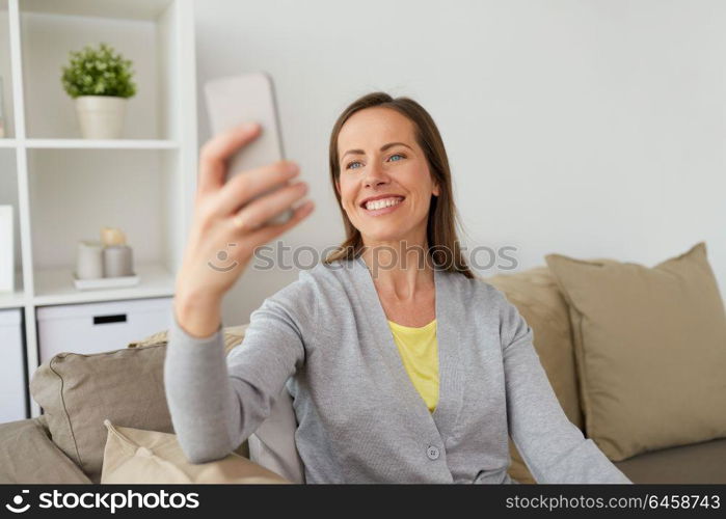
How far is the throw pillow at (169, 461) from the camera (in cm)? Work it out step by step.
Endpoints: (101, 471), (289, 482)
Physical span ≈ 27.4 cm
Apparent span = √((289 − 101)² + (482 − 471)²) = 188 px
Focal length ≈ 740 px
Distance from the camera = focal length × physical span / apparent span = 740 × 27.4 / 188 = 107.9 cm
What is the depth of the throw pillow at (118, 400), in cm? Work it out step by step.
Endpoints: (29, 389), (163, 370)
Physical span ≈ 23.5 cm
Apparent span = √((163 − 29)² + (389 − 370)²) = 135 px
Distance from the camera = focal length × physical span / apparent span = 740 × 23.5 / 135 = 128.8 cm
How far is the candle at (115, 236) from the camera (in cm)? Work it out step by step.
Endpoints: (100, 236), (125, 236)
Physical span ≈ 7.4 cm
Apparent span = 125 − 100 = 25 px
Distance from the camera = focal length × physical span / apparent span = 740 × 7.4 / 25 = 219.0 cm
